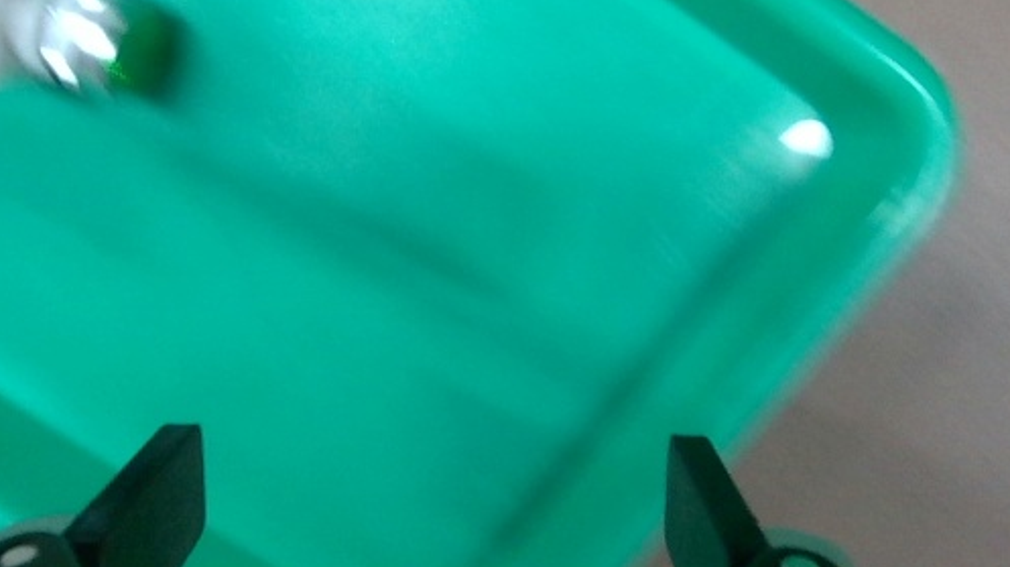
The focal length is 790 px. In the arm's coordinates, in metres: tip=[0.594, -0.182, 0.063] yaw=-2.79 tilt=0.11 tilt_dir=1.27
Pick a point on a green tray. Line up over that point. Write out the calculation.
Green tray: pixel (517, 177)
Going straight down, the gripper lands at: (466, 352)
Error right in the picture ≈ 0.015 m
Error up in the picture ≈ 0.053 m
Picture right, in the arm's axes = (cos(yaw), sin(yaw)) = (cos(-2.79), sin(-2.79)) = (-0.939, -0.344)
Picture up, in the arm's axes = (-sin(yaw), cos(yaw)) = (0.344, -0.939)
Move = error right * picture right + error up * picture up = 0.015 * (-0.939, -0.344) + 0.053 * (0.344, -0.939) = (0.004, -0.055) m
Goal = tip + move = (0.594, -0.182) + (0.004, -0.055) = (0.598, -0.237) m
Length of the move = sqrt(0.004^2 + (-0.055)^2) = 0.055 m
Lined up already (within 0.02 m)? 0.055 >= 0.02, so no
